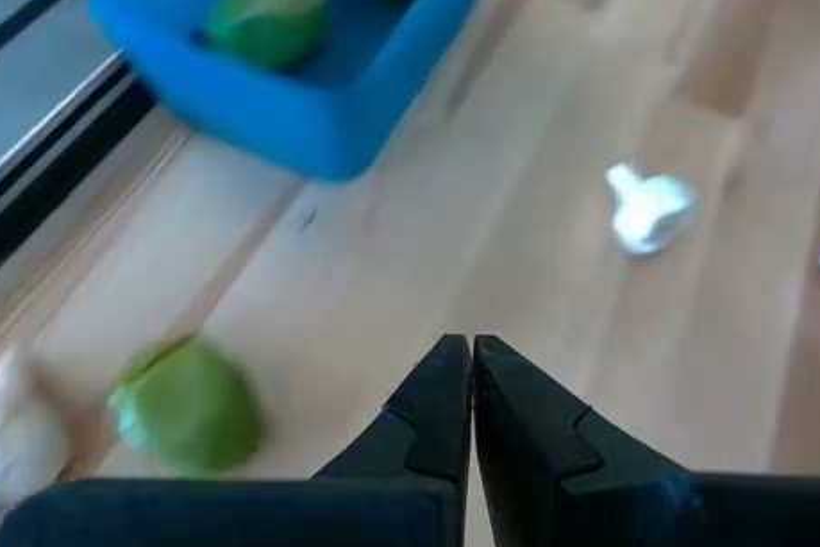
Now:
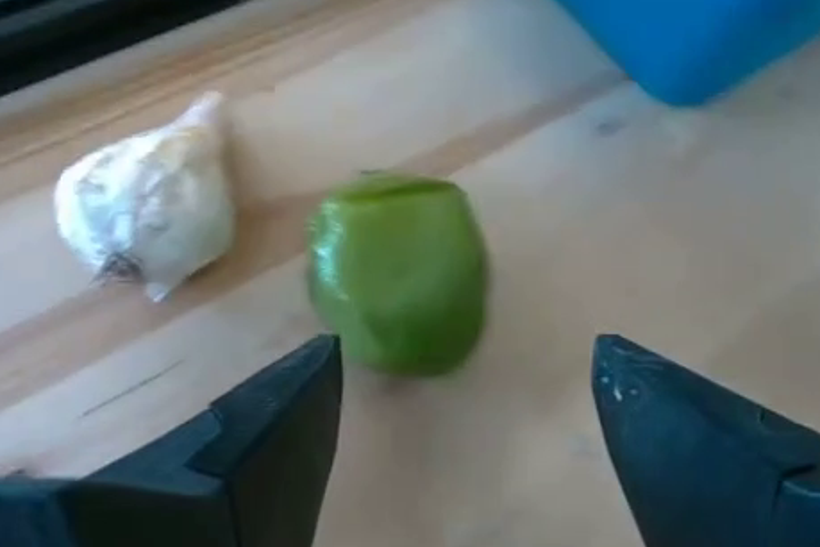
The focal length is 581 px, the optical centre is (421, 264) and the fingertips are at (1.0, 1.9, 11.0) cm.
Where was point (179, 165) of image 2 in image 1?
[0, 421]
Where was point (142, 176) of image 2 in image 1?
out of view
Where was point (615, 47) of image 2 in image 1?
[286, 162]
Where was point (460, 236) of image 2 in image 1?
[212, 368]
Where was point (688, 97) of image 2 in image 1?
[352, 170]
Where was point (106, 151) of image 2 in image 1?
out of view
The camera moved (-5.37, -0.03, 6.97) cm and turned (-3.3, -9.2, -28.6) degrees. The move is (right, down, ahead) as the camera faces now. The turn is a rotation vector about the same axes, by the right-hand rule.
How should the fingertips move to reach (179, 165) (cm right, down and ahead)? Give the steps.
Match in image 1: (0, 421)
Lens distortion: too large to triangulate
Depth ≈ 13.8 cm
Right of the camera = (x - centre x) * depth / focal length = (179 - 421) * 13.8 / 581 = -5.7 cm
Down from the camera = (y - centre y) * depth / focal length = (165 - 264) * 13.8 / 581 = -2.4 cm
From the fingertips = (right, down, depth) - fingertips = (-5.7, -2.4, 13.8) - (1.0, 1.9, 11.0) = (-6.7, -4.3, 2.8) cm
Between the fingers? no
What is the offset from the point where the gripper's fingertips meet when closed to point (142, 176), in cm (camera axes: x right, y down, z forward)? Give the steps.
Match in image 1: out of view, so can't triangulate
Depth ≈ 13.3 cm
Right of the camera = (x - centre x) * depth / focal length = (142 - 421) * 13.3 / 581 = -6.4 cm
Down from the camera = (y - centre y) * depth / focal length = (176 - 264) * 13.3 / 581 = -2.0 cm
From the fingertips = (right, down, depth) - fingertips = (-6.4, -2.0, 13.3) - (1.0, 1.9, 11.0) = (-7.4, -3.9, 2.3) cm
Between the fingers? no
